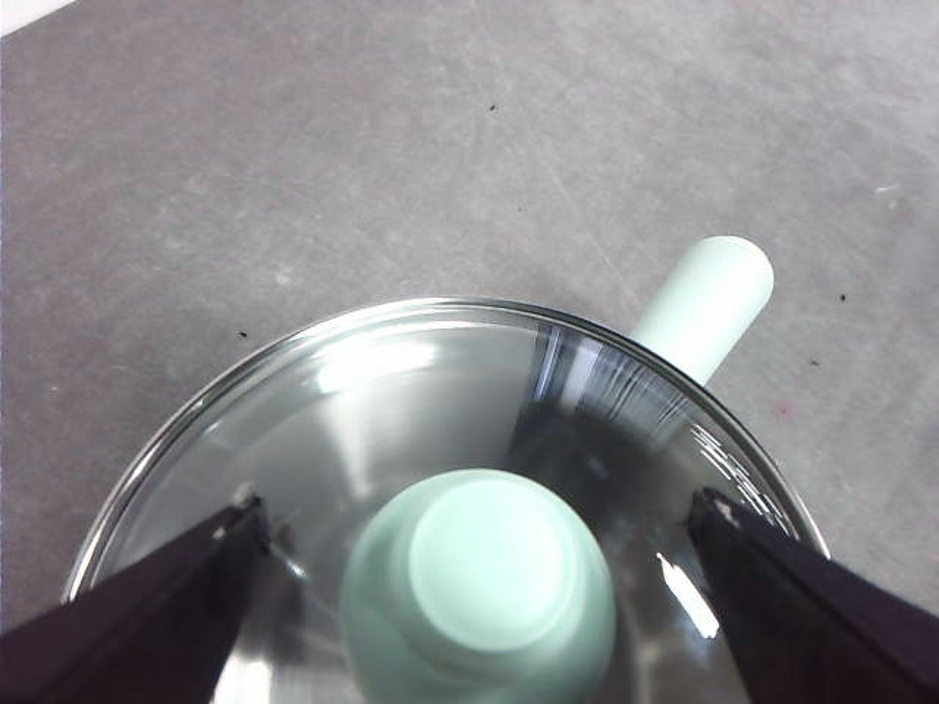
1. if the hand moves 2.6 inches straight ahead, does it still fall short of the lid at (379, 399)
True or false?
false
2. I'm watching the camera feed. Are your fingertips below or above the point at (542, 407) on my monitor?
below
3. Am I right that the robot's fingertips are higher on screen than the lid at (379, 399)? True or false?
false
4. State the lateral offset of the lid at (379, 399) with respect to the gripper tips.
1.1 inches left
